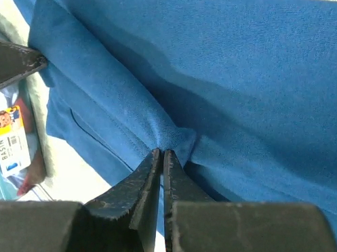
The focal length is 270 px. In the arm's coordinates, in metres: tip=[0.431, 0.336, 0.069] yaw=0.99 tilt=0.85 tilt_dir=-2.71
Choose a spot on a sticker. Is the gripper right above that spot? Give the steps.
Sticker: at (8, 143)
Where the gripper would land: (207, 130)
Error right in the picture ≈ -0.349 m
Error up in the picture ≈ -0.138 m
Picture right, in the arm's axes = (cos(yaw), sin(yaw)) = (cos(0.99), sin(0.99)) = (0.549, 0.836)
Picture up, in the arm's axes = (-sin(yaw), cos(yaw)) = (-0.836, 0.549)
Move = error right × picture right + error up × picture up = -0.349 × (0.549, 0.836) + (-0.138) × (-0.836, 0.549) = (-0.076, -0.368) m
New position = tip + move = (0.431, 0.336) + (-0.076, -0.368) = (0.355, -0.032) m
Length of the move = √((-0.076)² + (-0.368)²) = 0.376 m
Lined up (within 0.02 m)? 0.376 ≥ 0.02, so no
